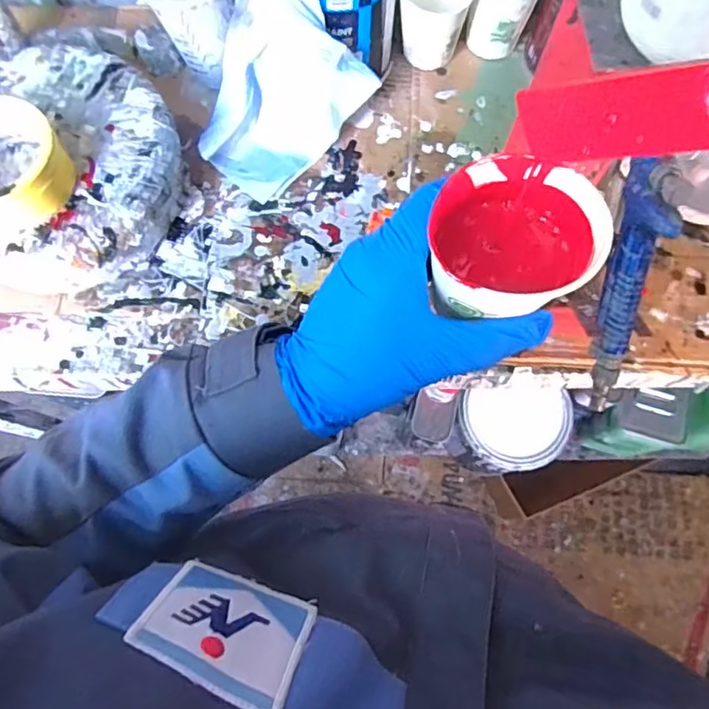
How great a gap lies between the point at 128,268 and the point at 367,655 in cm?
40.1

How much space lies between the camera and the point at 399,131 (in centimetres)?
57.4

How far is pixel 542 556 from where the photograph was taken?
52.94 inches

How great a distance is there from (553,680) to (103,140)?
0.504 meters

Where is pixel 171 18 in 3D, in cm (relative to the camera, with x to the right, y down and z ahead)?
(-16.2, -29.6, 50.3)

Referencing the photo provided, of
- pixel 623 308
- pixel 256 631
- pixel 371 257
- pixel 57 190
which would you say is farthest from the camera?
pixel 57 190

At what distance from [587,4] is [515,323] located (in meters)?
0.220

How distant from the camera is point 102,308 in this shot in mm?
527

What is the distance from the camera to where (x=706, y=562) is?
4.281 ft

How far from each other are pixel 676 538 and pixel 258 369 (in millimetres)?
1353

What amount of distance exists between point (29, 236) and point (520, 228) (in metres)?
0.398

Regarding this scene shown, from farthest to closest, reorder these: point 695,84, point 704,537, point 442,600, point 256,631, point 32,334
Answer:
point 704,537 → point 32,334 → point 442,600 → point 256,631 → point 695,84

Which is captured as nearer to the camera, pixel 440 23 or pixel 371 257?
pixel 371 257

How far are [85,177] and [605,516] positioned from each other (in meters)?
1.296

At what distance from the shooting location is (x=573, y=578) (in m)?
1.327

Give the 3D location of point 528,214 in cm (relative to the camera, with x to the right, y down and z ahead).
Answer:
(8.4, -6.8, 28.1)

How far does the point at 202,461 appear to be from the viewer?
29.2 cm

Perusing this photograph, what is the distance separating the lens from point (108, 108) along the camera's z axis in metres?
0.502

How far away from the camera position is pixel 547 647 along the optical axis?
296mm

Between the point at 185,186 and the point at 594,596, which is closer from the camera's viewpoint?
the point at 185,186

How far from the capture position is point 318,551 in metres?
0.305

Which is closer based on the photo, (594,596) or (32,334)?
(32,334)

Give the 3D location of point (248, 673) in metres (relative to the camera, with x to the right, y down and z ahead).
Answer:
(-0.040, 0.120, 0.224)
